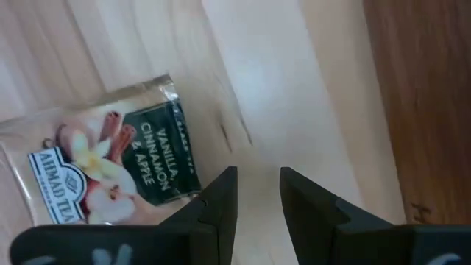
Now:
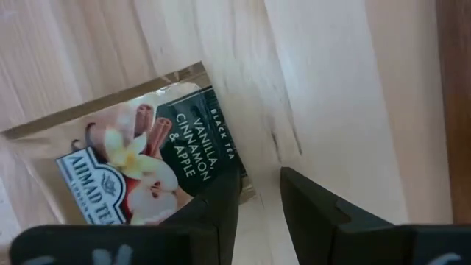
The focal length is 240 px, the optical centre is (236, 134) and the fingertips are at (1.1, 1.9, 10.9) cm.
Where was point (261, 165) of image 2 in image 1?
[211, 155]
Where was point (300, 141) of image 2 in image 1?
[250, 132]
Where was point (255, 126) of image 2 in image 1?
[203, 119]
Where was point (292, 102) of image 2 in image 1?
[241, 100]
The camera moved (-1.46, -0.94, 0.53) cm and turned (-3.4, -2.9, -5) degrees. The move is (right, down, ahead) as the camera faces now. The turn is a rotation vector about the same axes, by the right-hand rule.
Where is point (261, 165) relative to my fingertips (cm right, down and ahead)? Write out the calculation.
In image 1: (211, 155)
Lens distortion: small
With the camera's turn undone = (211, 155) rotated by (3.4, 2.9, 5) degrees = (222, 139)
Parallax in x = 222 − 261 = -39 px
Pixels from centre = 222 − 236 = -14 px
Depth = (focal length × move right − pixels from centre × move ahead) / parallax = (240 × (-1.46) − (-14) × 0.53) / (-39) = (-350.4 − (-7.42)) / (-39) = -342.98 / (-39) = 8.8 cm
Right of the camera = (x − centre x) × depth / focal length = (261 − 236) × 8.8 / 240 = 0.9 cm
Down from the camera = (y − centre y) × depth / focal length = (165 − 134) × 8.8 / 240 = 1.1 cm
From the fingertips = (right, down, depth) − fingertips = (0.9, 1.1, 8.8) − (1.1, 1.9, 10.9) = (-0.2, -0.8, -2.1) cm
Between the fingers? maybe
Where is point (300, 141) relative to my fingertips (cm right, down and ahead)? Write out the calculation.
In image 1: (250, 132)
Lens distortion: small
With the camera's turn undone = (250, 132) rotated by (3.4, 2.9, 5) degrees = (263, 119)
Parallax in x = 263 − 300 = -37 px
Pixels from centre = 263 − 236 = 27 px
Depth = (focal length × move right − pixels from centre × move ahead) / parallax = (240 × (-1.46) − 27 × 0.53) / (-37) = (-350.4 − 14.31) / (-37) = -364.71 / (-37) = 9.9 cm
Right of the camera = (x − centre x) × depth / focal length = (300 − 236) × 9.9 / 240 = 2.6 cm
Down from the camera = (y − centre y) × depth / focal length = (141 − 134) × 9.9 / 240 = 0.3 cm
From the fingertips = (right, down, depth) − fingertips = (2.6, 0.3, 9.9) − (1.1, 1.9, 10.9) = (1.5, -1.6, -1.0) cm
Between the fingers? no
